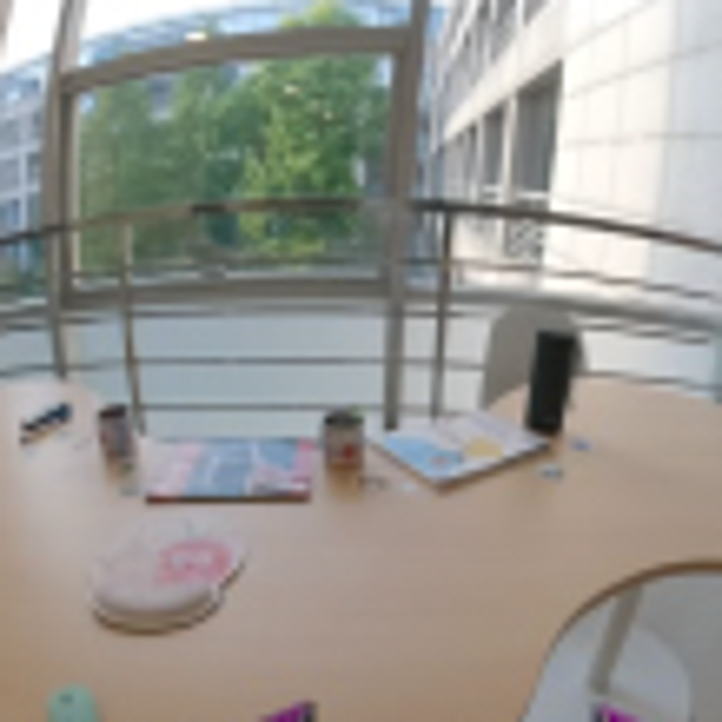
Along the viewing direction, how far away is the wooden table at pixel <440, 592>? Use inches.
Maybe 26.8 in.
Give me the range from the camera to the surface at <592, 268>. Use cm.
The surface at <592, 268> sits about 229.5 cm away.
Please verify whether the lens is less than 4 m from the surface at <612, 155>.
yes
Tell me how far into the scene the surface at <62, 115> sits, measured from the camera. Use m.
It's 2.183 m away.
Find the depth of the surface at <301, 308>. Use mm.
It's 2379 mm away.
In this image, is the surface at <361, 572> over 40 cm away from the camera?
yes
